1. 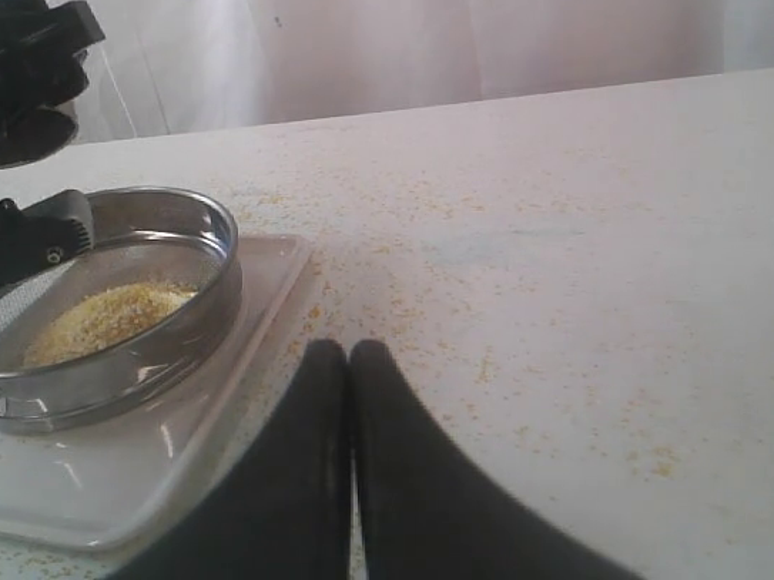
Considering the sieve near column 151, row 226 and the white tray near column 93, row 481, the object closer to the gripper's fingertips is the white tray.
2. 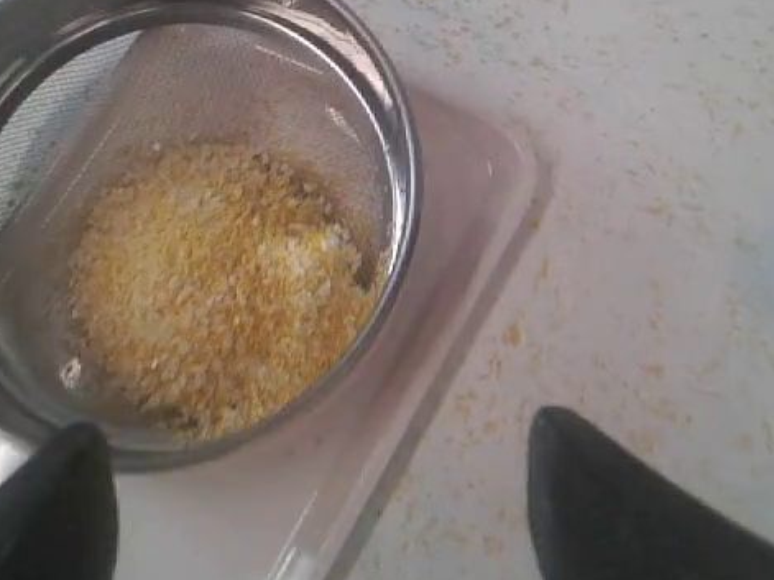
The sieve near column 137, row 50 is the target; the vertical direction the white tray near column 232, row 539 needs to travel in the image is up.
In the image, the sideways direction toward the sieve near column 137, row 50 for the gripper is left.
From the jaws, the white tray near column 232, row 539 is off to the left as seen in the photo.
